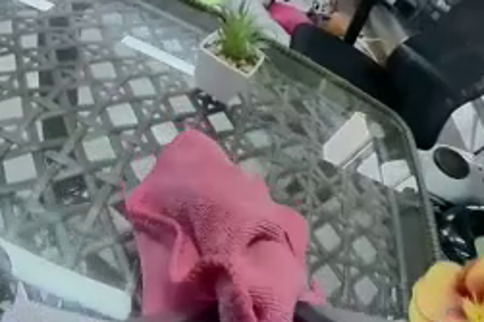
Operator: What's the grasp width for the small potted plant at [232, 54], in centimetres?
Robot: Somewhere near 5.4 centimetres.
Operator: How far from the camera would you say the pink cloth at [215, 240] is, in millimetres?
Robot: It's roughly 105 millimetres from the lens.
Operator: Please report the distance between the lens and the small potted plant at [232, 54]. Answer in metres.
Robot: 0.252 metres.
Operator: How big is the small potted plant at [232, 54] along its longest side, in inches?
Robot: Probably 3.1 inches.
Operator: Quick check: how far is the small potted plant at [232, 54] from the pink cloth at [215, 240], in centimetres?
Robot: Straight line: 19.4 centimetres.
